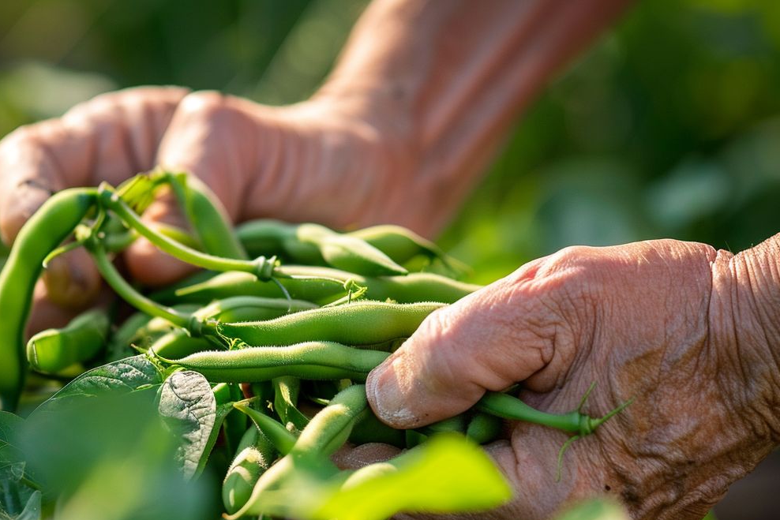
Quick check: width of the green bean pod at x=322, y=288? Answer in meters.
0.012 m
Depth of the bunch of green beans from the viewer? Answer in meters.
0.425 m
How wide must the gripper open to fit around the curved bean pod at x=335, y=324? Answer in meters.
0.010 m
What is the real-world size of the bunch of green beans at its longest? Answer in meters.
0.201 m
